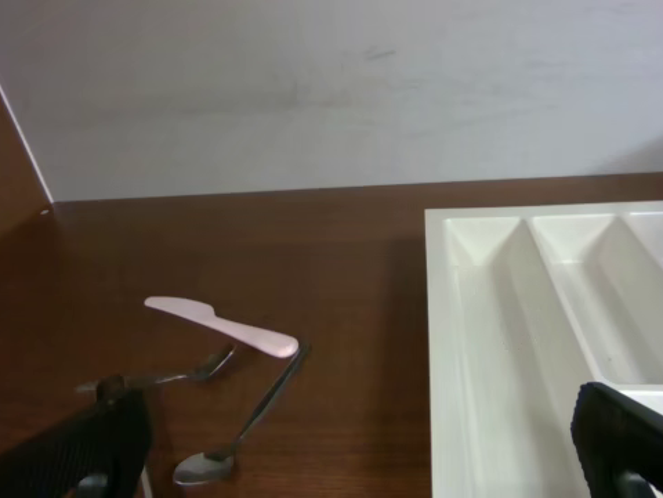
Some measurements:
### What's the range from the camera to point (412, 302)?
39.1 cm

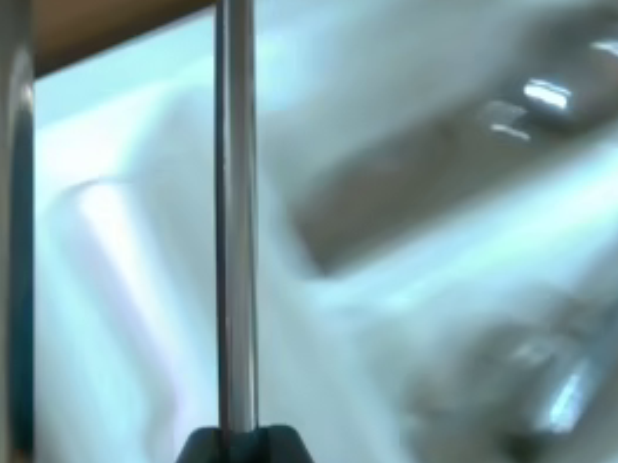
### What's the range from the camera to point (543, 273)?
34.4 cm

